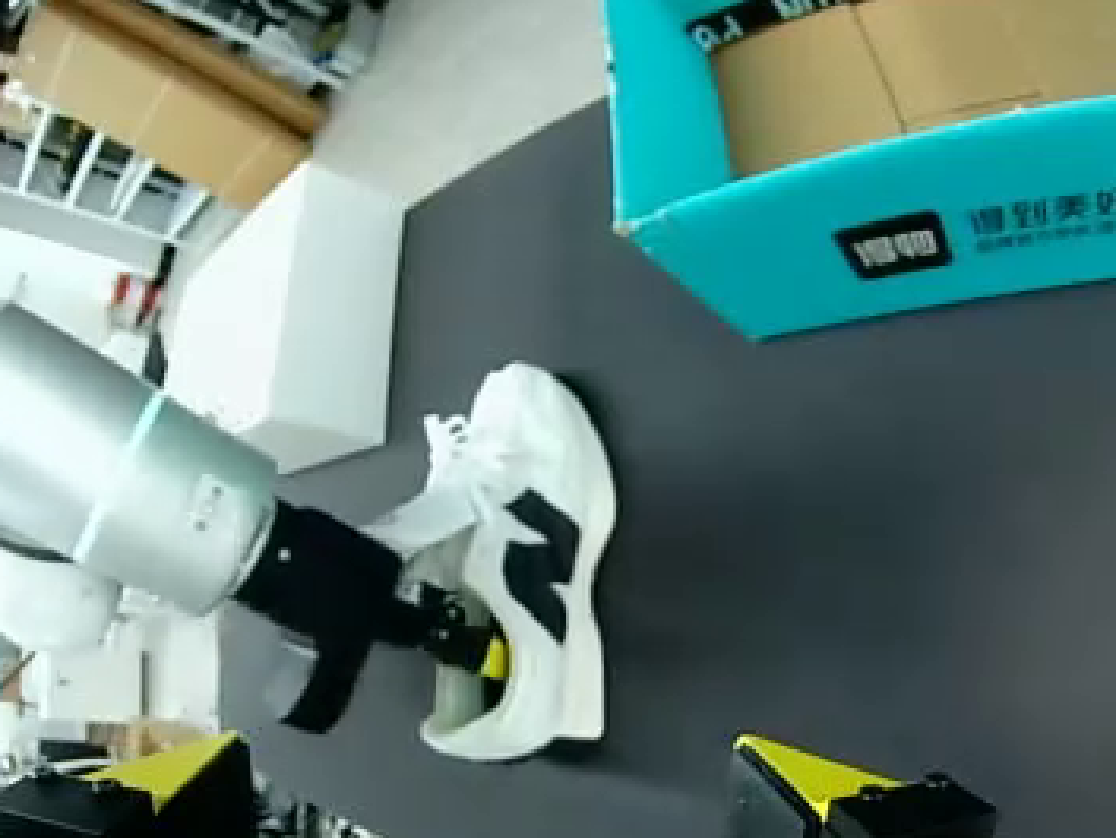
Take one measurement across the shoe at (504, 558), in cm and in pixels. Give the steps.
Real size ~ 23.5 cm
Endpoints: (467, 419), (553, 740)
Size in pixels = sqrt((553 - 467)**2 + (740 - 419)**2) = 332 px
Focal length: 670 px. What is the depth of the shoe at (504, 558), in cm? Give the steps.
Distance = focal length * real size / size in pixels = 670 * 23.5 / 332 = 47.4 cm
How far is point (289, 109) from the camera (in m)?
2.908
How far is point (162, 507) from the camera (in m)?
0.283
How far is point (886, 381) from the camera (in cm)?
34.5
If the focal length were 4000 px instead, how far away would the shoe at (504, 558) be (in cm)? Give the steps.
Distance = focal length * real size / size in pixels = 4000 * 23.5 / 332 = 283.1 cm
